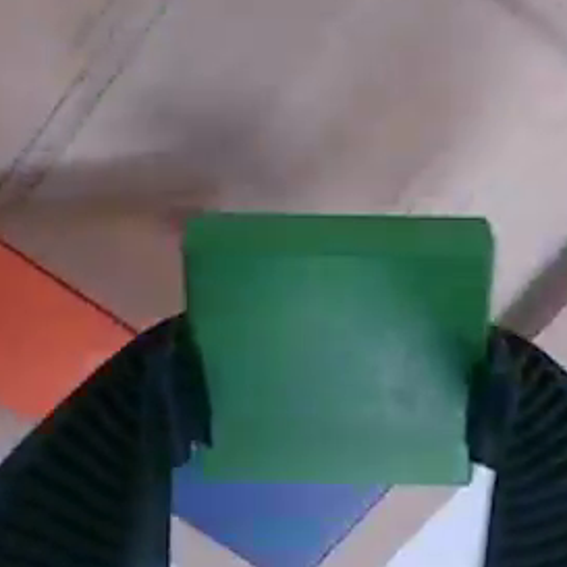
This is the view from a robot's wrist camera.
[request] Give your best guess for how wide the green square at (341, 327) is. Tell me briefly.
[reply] Something like 37 millimetres.
